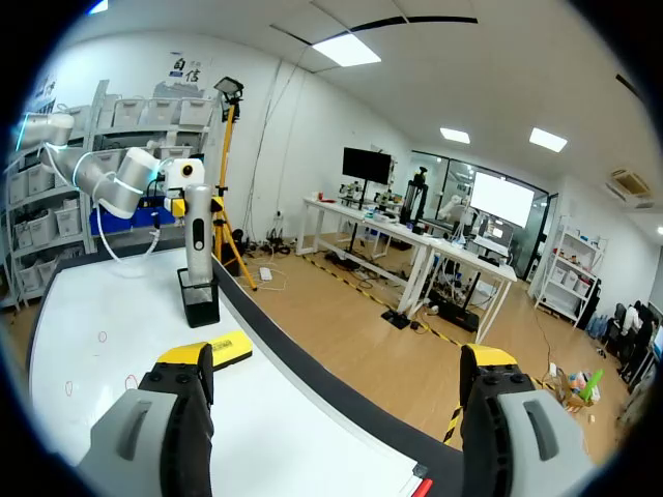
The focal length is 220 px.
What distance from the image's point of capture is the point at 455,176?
481.5 centimetres

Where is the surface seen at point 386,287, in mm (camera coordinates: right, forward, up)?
(573, 2439, -391)

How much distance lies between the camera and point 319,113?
9.345 feet

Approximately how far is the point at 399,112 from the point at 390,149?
108.1 centimetres

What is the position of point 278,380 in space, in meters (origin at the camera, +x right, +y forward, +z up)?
(-0.095, 0.301, -0.206)

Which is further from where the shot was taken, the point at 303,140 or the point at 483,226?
the point at 303,140

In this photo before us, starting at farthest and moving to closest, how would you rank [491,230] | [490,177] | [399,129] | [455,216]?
1. [399,129]
2. [455,216]
3. [491,230]
4. [490,177]

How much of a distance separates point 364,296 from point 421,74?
2865 mm

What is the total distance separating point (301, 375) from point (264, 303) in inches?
59.69

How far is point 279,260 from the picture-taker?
8.346 ft

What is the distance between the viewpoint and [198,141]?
1.609 m

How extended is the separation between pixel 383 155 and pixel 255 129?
159.3cm

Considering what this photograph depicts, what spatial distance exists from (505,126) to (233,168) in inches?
160.07

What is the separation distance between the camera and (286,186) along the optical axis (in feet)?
9.574

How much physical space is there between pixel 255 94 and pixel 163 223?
1.875 meters

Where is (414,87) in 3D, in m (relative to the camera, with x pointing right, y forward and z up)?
(1.135, 2.351, 2.411)

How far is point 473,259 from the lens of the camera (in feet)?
4.955

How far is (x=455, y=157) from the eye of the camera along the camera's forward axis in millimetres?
4659

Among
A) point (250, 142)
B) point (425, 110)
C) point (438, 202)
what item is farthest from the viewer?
point (438, 202)

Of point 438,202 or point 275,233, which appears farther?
point 438,202

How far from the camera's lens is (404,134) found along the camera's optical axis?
478.2cm

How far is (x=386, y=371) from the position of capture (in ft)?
4.196

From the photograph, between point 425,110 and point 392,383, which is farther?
point 425,110
